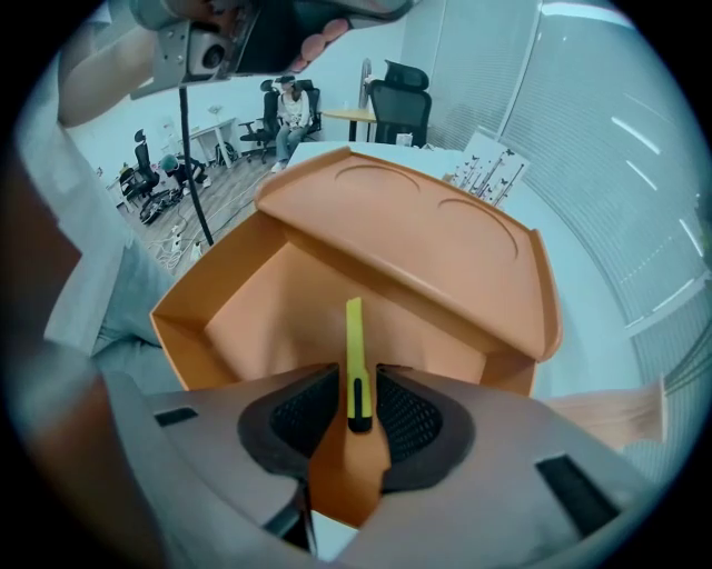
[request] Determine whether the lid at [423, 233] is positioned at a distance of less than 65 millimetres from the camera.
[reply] no
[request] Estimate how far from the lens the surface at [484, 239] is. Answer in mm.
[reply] around 117 millimetres
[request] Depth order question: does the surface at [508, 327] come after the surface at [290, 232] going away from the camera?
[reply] no
